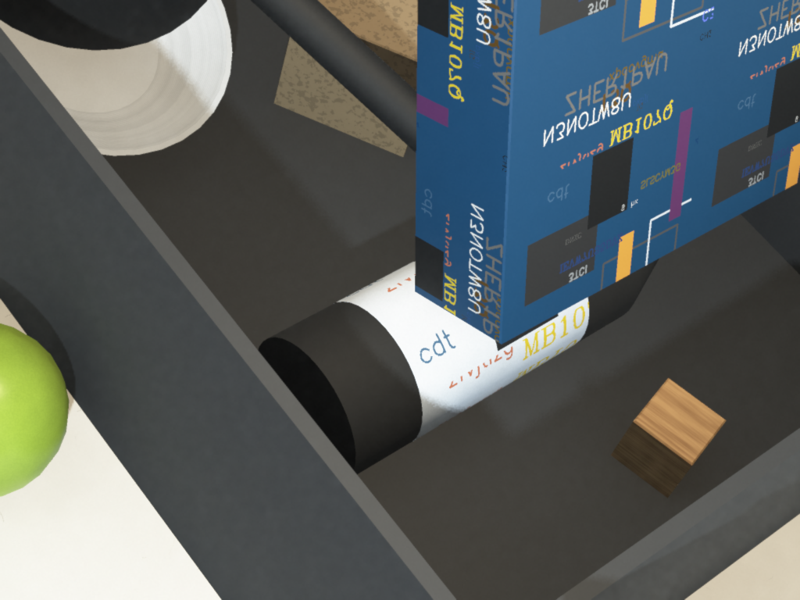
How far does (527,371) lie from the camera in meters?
0.807

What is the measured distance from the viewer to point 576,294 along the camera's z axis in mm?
743

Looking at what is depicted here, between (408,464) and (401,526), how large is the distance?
0.034 m

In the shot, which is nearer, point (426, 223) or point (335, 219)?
point (426, 223)

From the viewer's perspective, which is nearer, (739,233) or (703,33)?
(703,33)

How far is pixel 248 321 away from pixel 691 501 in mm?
243

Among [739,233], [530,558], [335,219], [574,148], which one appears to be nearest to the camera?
[574,148]

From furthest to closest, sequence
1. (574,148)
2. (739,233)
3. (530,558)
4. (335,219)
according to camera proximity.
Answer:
(739,233) > (335,219) > (530,558) > (574,148)

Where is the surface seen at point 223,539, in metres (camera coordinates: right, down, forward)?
(-0.077, 0.104, 0.707)

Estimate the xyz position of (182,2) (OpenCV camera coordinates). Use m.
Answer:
(-0.106, -0.144, 0.790)

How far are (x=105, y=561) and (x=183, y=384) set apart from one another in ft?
0.384

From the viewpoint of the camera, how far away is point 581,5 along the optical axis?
65.7cm

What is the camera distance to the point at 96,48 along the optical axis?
83.1 cm

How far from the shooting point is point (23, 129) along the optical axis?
0.688 metres

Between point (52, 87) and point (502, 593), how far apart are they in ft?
1.132

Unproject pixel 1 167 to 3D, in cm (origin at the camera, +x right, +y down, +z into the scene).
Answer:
(-17.8, -5.9, 72.7)

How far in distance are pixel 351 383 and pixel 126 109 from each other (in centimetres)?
22.4

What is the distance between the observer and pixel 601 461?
2.710 ft

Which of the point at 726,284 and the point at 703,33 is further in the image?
the point at 726,284

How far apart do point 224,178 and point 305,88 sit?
0.070 metres

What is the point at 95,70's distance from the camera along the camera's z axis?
858 mm

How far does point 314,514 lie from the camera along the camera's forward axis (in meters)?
0.622

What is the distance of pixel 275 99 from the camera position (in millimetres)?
911
